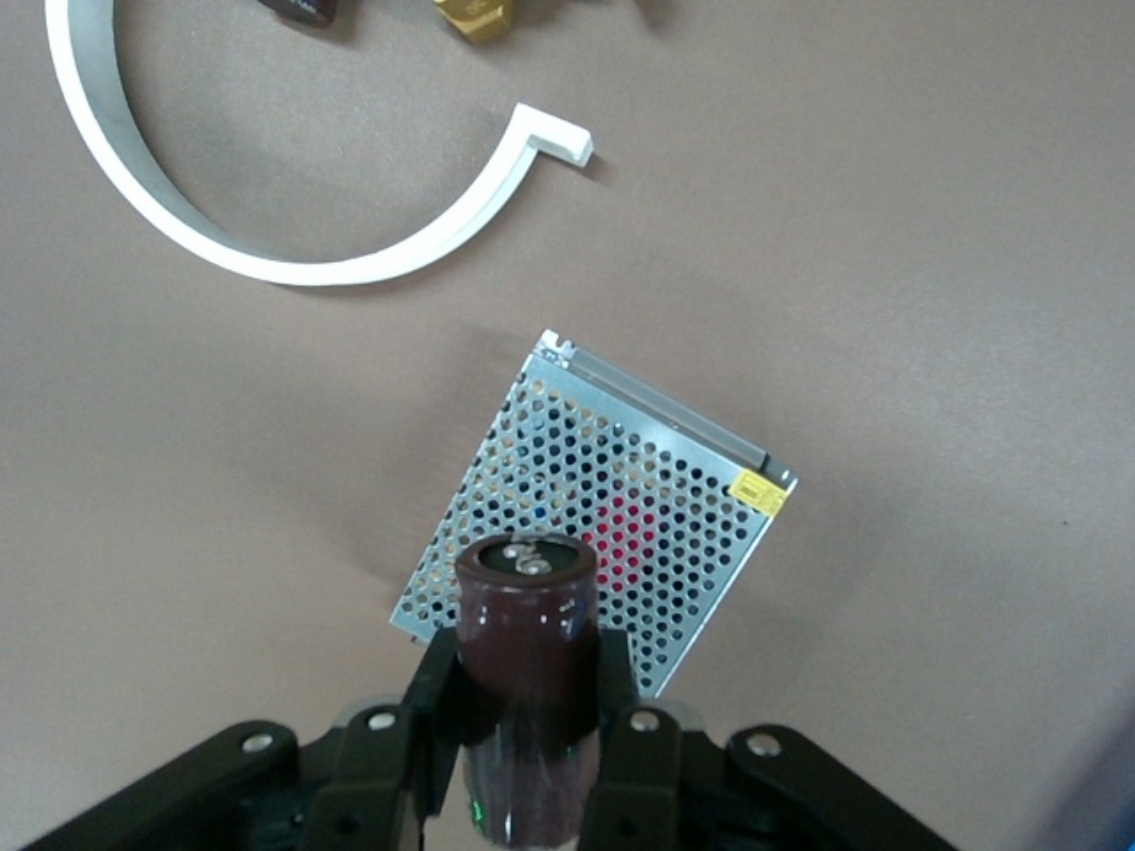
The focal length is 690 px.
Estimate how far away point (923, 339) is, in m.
0.257
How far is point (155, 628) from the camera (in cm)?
28.7
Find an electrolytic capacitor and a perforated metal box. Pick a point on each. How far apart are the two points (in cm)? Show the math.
Electrolytic capacitor: at (525, 639), depth: about 13.4 cm
Perforated metal box: at (603, 515), depth: about 23.6 cm
Gap in the image plane: about 2.3 cm
Depth gap = 23.6 - 13.4 = 10.2 cm
Straight-line distance = sqrt(gap in the image plane^2 + depth gap^2) = sqrt(2.3^2 + 10.2^2) = 10.5 cm
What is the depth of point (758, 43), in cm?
23.8
